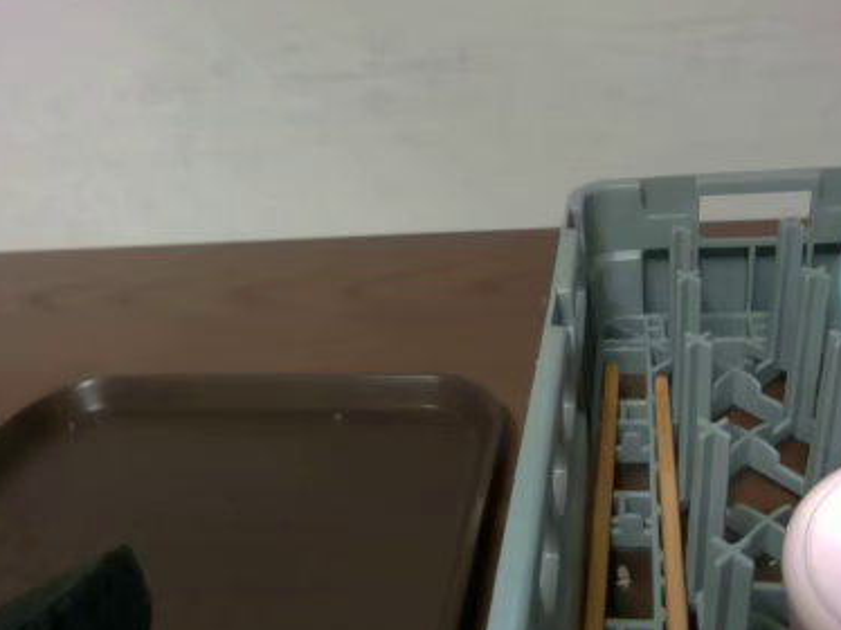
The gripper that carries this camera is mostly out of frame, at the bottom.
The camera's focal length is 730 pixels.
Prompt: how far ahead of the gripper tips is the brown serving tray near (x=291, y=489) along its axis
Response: 0.234 m

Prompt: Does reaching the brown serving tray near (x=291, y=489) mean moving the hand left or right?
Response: left

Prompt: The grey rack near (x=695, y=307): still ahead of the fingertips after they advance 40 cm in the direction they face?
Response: no

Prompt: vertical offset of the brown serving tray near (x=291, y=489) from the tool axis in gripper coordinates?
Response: down 0.152 m

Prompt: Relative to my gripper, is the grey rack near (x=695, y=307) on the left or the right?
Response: right

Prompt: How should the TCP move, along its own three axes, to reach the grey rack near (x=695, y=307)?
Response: right 0.107 m, down 0.070 m and forward 0.281 m

